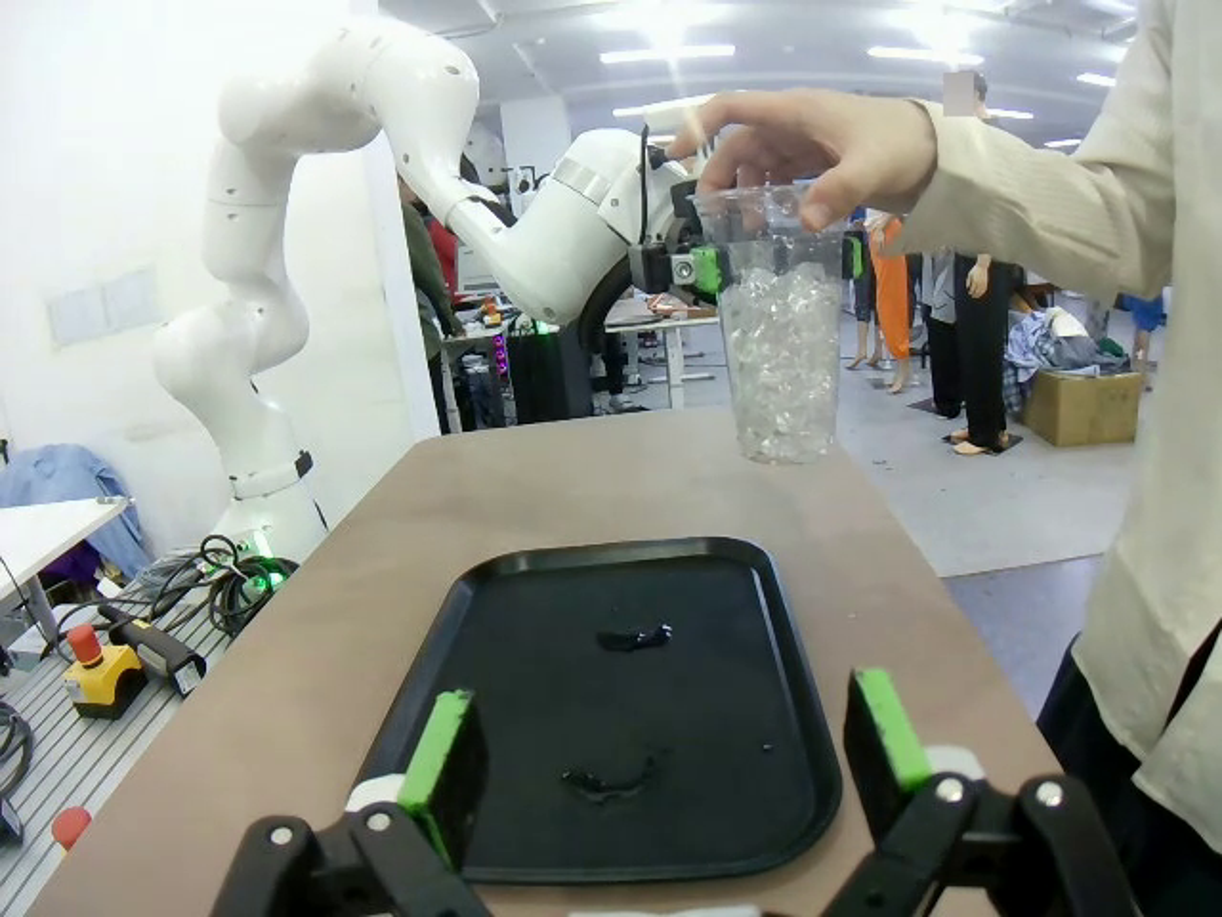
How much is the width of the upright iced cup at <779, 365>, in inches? 2.5 inches
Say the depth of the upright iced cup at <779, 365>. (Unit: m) 0.358 meters
